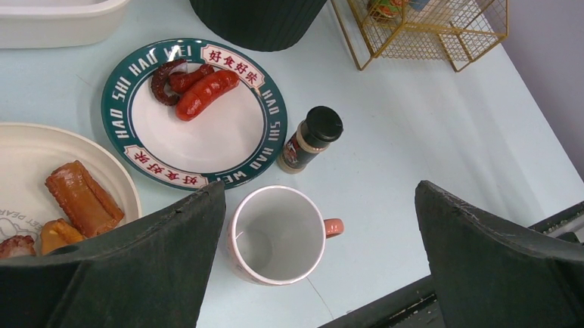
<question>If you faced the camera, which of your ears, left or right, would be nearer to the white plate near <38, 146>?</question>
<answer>right</answer>
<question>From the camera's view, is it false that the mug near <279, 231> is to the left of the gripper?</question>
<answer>no</answer>
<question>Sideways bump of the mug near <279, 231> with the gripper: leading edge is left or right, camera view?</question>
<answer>left</answer>
